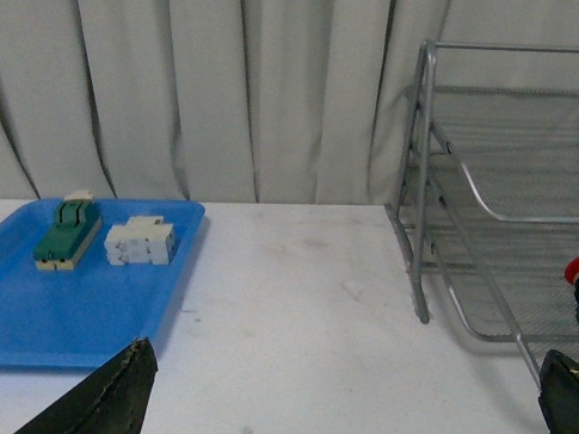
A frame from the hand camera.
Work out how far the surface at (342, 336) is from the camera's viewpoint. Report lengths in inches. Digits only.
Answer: 19.2
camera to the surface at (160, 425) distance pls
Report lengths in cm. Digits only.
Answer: 39.0
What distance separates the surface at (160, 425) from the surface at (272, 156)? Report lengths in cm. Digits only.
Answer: 41.7
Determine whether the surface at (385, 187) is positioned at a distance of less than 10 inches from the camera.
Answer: no
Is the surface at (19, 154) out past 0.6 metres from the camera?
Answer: yes
